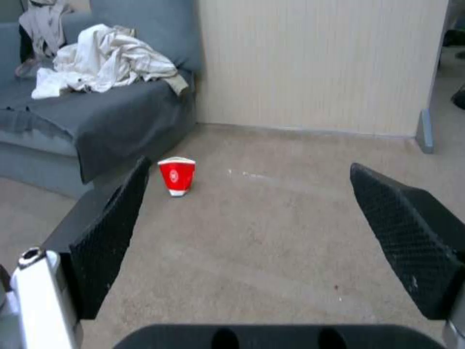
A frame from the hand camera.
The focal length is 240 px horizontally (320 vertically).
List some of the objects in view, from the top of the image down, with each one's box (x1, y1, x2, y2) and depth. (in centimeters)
- gray sofa: [0, 0, 202, 197], 80.3 cm
- beige partition panel: [199, 0, 448, 136], 109.0 cm
- blue-gray cushion: [91, 0, 202, 72], 120.5 cm
- white cloth: [19, 0, 72, 58], 150.0 cm
- blue-gray cushion: [62, 11, 99, 44], 143.1 cm
- white cloth: [32, 24, 188, 99], 112.1 cm
- dark gray blanket: [0, 80, 193, 183], 90.8 cm
- red paper cup: [158, 157, 196, 197], 92.6 cm

